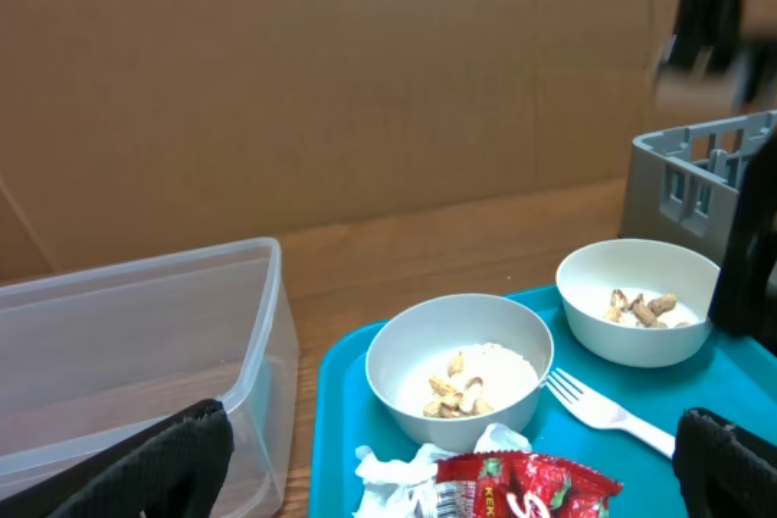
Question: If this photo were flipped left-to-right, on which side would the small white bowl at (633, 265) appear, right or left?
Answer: left

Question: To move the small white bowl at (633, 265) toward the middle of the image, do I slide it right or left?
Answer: left

